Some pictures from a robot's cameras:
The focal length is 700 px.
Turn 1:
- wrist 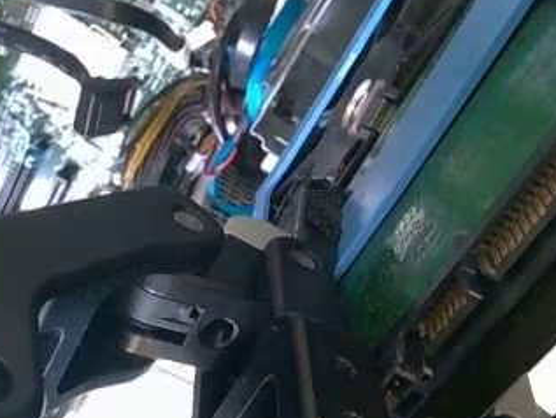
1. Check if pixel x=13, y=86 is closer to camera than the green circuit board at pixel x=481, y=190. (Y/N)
N.
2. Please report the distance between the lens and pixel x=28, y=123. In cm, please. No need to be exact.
~40 centimeters.
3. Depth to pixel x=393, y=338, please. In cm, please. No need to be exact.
~11 centimeters.
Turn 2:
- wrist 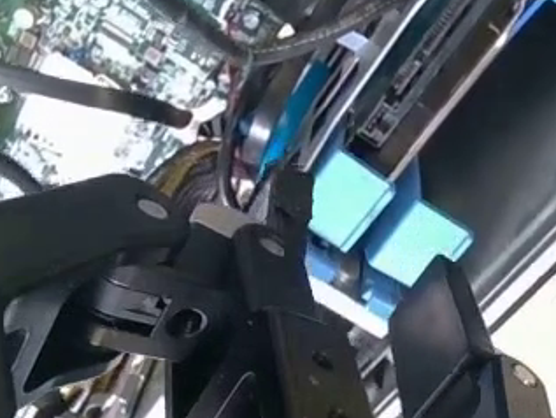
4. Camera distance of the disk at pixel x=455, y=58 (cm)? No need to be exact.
~19 centimeters.
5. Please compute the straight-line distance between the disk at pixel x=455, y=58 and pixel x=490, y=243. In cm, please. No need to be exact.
~7 centimeters.
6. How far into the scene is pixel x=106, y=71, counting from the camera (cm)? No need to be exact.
~34 centimeters.
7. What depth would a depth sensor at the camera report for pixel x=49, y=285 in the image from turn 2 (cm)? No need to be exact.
~9 centimeters.
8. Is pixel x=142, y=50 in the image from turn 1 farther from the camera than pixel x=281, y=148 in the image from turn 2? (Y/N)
Y.
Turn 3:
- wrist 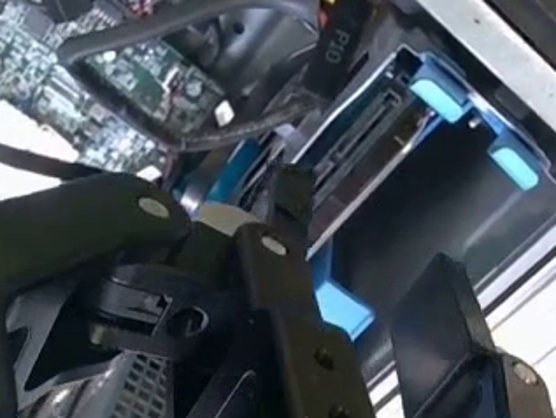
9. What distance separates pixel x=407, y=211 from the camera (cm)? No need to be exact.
~30 centimeters.
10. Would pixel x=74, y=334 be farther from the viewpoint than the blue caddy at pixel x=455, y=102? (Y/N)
N.
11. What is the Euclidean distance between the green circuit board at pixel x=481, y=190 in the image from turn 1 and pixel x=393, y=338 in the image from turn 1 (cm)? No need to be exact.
~3 centimeters.
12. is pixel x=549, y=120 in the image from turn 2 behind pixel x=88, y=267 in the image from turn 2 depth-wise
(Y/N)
Y.
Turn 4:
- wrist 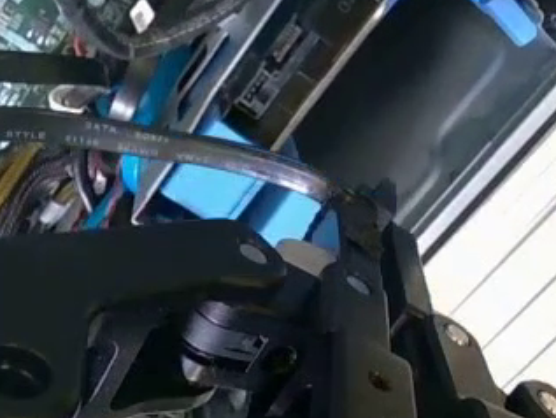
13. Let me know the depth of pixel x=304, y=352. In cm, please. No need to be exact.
~11 centimeters.
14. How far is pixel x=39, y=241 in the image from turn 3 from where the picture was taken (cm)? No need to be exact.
~9 centimeters.
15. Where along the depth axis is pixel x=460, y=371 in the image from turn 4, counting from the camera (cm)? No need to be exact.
~11 centimeters.
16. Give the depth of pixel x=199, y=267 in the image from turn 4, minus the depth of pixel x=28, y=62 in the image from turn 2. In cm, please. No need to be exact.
-24 centimeters.
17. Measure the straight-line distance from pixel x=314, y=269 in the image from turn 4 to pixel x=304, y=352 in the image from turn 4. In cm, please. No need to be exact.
~3 centimeters.
